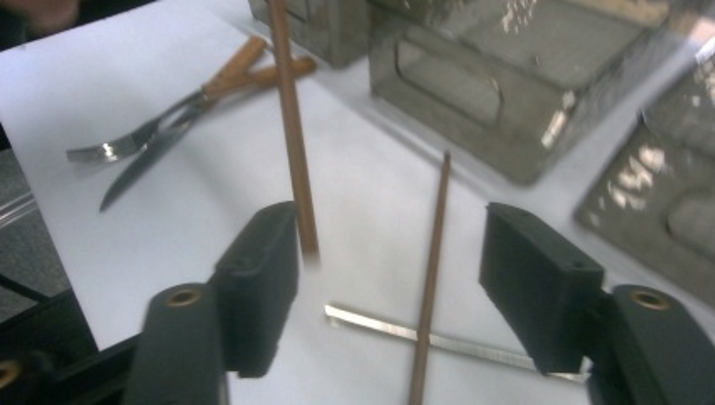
How far from the knife at (161, 139) is the thin metal strip at (456, 341)? No need to be exact. Reply in plain English.
I get 250mm.

Which one is more distant from the lens: the thin metal strip at (456, 341) or the knife at (161, 139)? Reply in plain English.
The more distant is the knife.

Give the depth of the spot at pixel (188, 56) relative to the camera. No need to be exact. Reply in plain English.
Looks like 350mm.

Report the point-to-point distance between the spot at pixel (140, 289) and the spot at pixel (537, 345). No need to be exact. Reply in plain English.
My estimate is 206mm.

depth of the spot at pixel (253, 159)
No need to be exact. Reply in plain English.
I'd estimate 263mm.

The spot at pixel (596, 107) from the spot at pixel (188, 56), distance? No need to be exact. Reply in plain English.
Estimated: 344mm.

The spot at pixel (596, 107) — depth? No need to be exact. Reply in plain English.
I'd say 224mm.

How far away from the viewer does the spot at pixel (140, 289) sit? No need to be exact. Reply in plain English.
Approximately 206mm.

